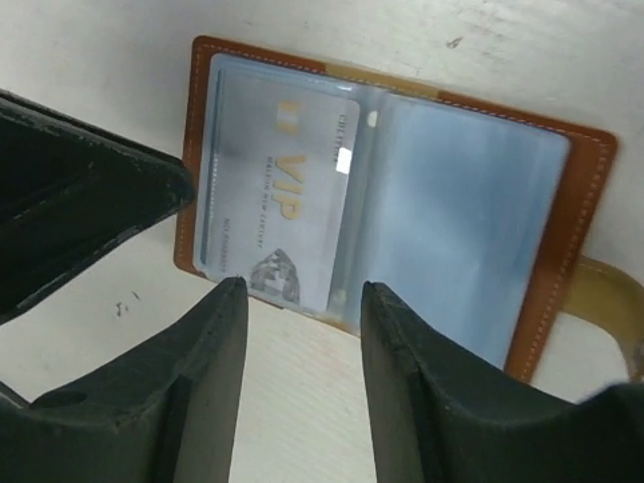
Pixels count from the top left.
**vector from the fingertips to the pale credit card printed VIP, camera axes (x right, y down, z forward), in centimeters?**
(-0.8, -5.3, 6.9)

